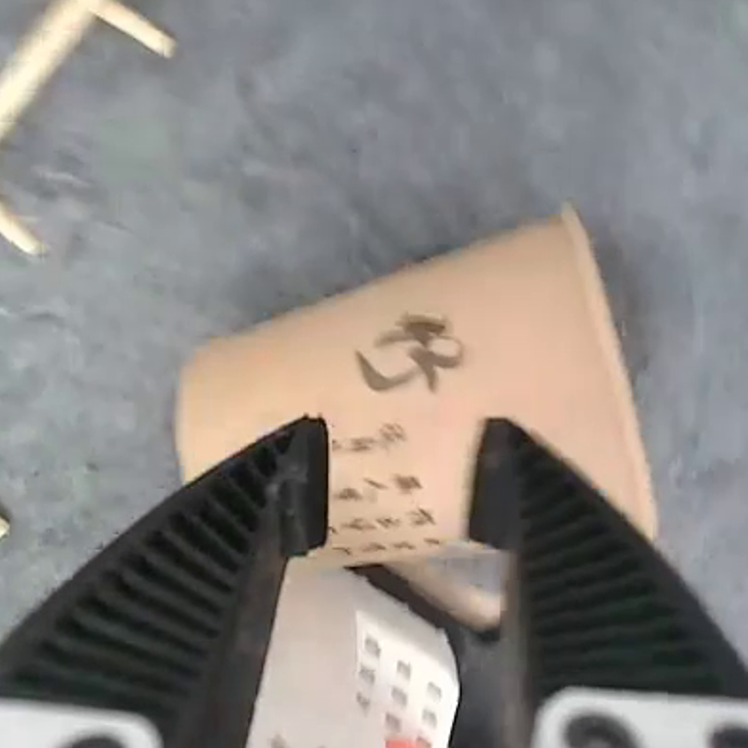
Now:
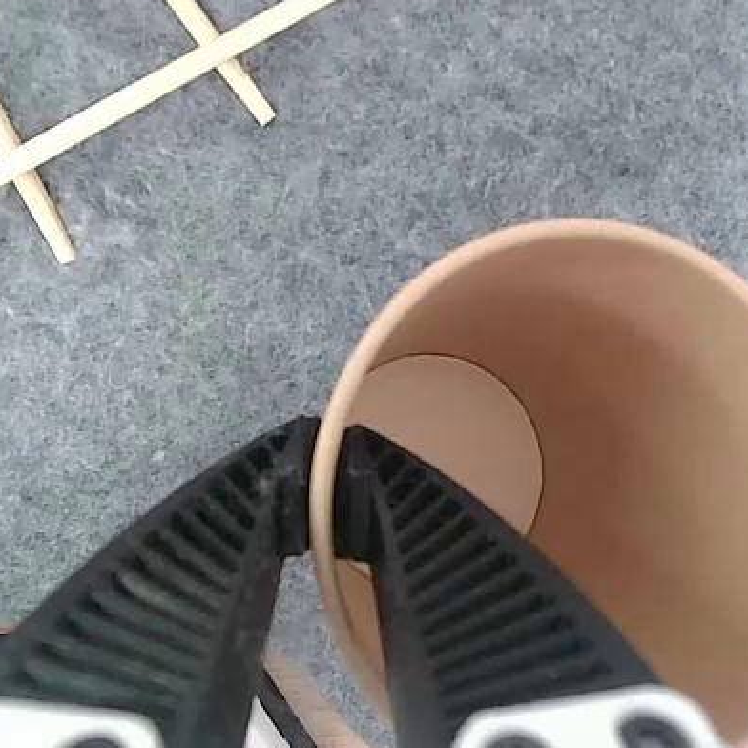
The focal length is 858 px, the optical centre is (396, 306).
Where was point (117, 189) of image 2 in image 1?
[53, 169]
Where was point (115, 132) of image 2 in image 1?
[32, 117]
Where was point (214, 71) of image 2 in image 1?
[98, 19]
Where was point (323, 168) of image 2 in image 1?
[241, 77]
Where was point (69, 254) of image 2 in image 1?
[32, 244]
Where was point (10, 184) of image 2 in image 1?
out of view
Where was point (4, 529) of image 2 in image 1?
[86, 499]
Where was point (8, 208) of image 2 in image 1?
out of view
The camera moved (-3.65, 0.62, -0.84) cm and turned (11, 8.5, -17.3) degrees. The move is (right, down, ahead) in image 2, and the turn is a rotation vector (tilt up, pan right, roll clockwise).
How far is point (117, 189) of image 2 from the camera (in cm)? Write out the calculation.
Match in image 1: (53, 169)
Lens distortion: small
Without the rotation = (53, 169) rotated by (-11, -8.5, 17.3) degrees = (-57, 209)
Disparity in x = -57 - 117 = -174 px
Pixels from centre = -57 - 396 = -453 px
Depth = (focal length * move right - pixels from centre * move ahead) / disparity = (858 * (-3.65) - (-453) * (-0.84)) / (-174) = (-3131.7 - 380.52) / (-174) = -3512.22 / (-174) = 20.2 cm
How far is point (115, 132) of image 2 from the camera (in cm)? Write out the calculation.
Match in image 1: (32, 117)
Lens distortion: small
Without the rotation = (32, 117) rotated by (-11, -8.5, 17.3) degrees = (-58, 153)
Disparity in x = -58 - 115 = -173 px
Pixels from centre = -58 - 396 = -454 px
Depth = (focal length * move right - pixels from centre * move ahead) / disparity = (858 * (-3.65) - (-454) * (-0.84)) / (-173) = (-3131.7 - 381.36) / (-173) = -3513.06 / (-173) = 20.3 cm
